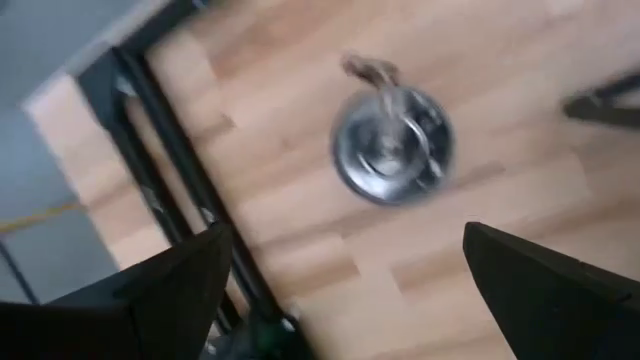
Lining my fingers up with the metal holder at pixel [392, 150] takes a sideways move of 3 cm right.
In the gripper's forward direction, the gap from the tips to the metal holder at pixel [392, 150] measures 10 cm.
